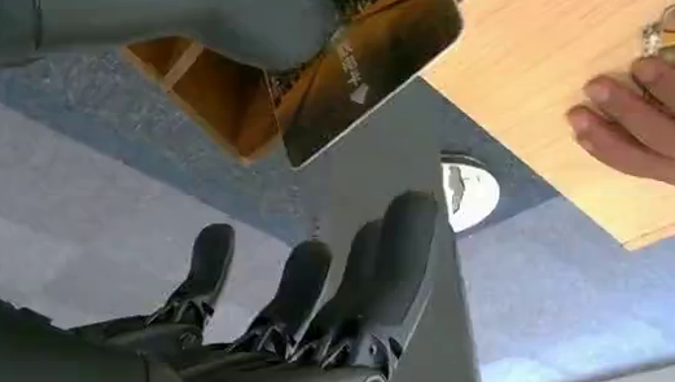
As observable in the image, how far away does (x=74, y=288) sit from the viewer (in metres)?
1.99

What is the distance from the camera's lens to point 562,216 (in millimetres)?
1720

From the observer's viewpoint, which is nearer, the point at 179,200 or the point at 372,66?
the point at 372,66

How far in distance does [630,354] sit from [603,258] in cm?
99.9

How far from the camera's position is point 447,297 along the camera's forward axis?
2.698 feet

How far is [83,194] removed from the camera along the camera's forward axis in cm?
157.2

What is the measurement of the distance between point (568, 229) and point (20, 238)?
1.73m

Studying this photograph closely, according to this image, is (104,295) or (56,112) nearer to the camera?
(56,112)

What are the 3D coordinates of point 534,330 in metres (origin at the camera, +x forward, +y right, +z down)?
(2.384, 0.827, 0.593)

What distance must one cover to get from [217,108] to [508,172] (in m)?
1.46

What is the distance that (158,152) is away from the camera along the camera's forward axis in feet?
4.79

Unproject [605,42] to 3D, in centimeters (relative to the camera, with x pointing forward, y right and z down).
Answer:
(32.0, 14.4, -8.0)

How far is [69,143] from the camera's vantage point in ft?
4.63

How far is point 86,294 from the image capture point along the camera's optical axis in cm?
203.1

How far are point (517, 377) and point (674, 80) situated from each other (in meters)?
2.84

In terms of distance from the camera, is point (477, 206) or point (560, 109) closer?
point (560, 109)

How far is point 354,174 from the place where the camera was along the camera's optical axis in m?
0.91

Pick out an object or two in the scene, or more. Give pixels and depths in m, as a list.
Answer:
- card (368, 36): 0.132 m
